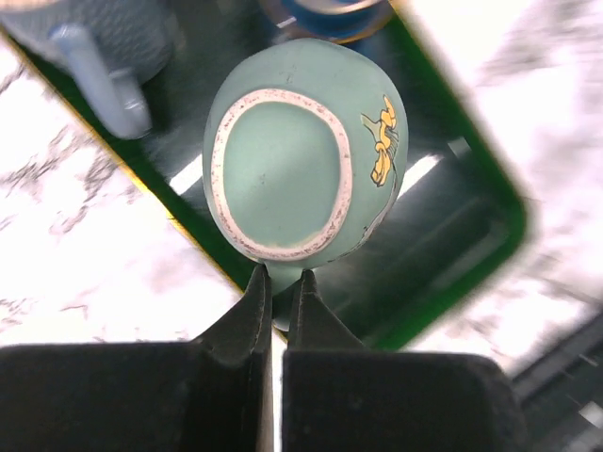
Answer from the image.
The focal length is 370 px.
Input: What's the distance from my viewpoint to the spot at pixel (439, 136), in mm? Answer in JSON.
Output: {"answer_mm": 248}
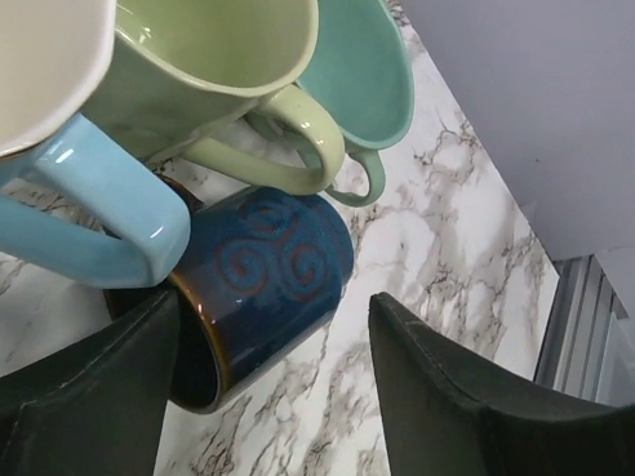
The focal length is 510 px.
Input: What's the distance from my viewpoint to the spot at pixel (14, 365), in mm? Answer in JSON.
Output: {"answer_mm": 163}
